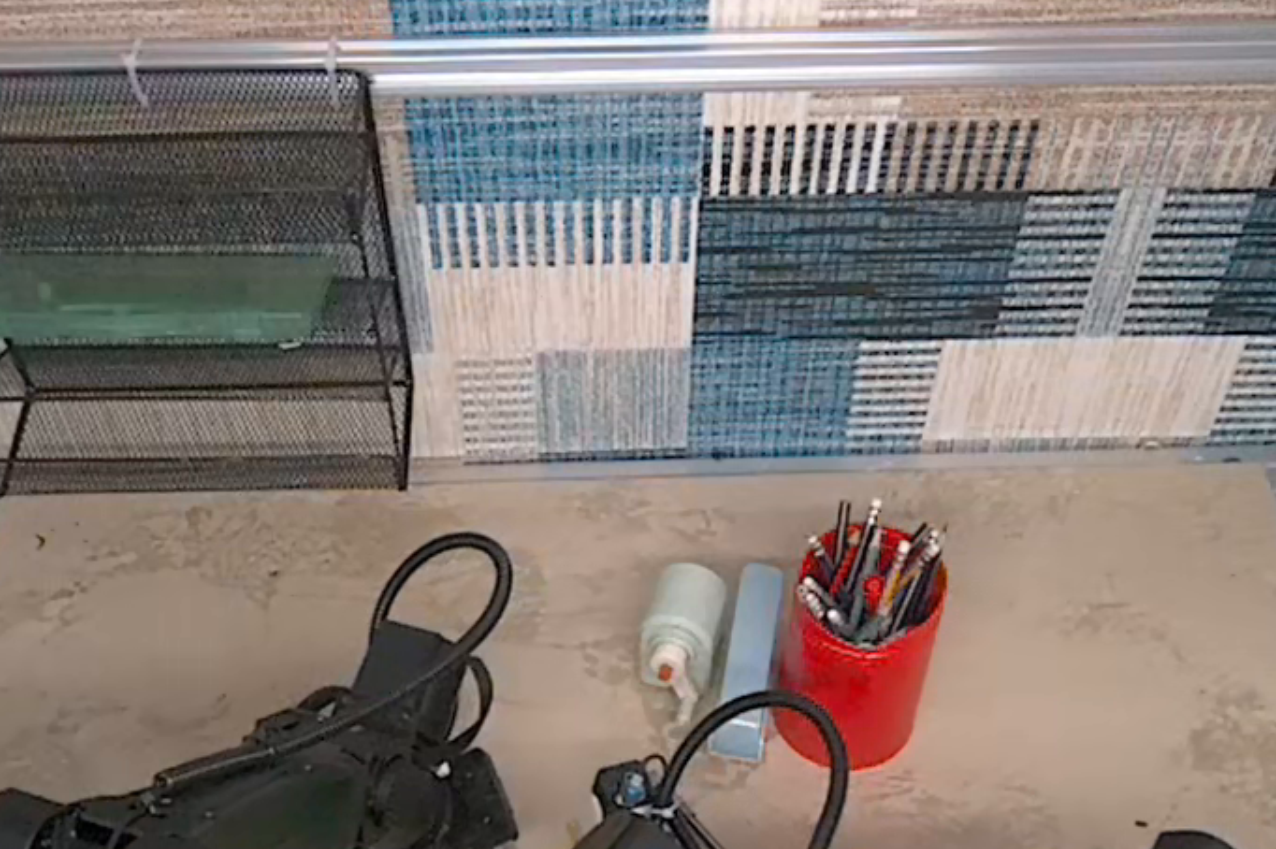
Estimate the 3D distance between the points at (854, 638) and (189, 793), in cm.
48.8
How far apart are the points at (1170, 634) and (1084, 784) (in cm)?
16.5
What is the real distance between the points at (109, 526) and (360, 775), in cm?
59.7
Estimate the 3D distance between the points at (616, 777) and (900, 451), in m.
0.54
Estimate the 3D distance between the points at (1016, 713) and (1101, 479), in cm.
28.1
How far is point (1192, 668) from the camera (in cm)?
109.4
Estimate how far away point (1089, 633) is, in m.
1.12
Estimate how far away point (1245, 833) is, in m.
1.02
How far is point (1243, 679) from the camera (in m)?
1.09
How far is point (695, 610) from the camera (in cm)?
103.8
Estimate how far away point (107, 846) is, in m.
0.55
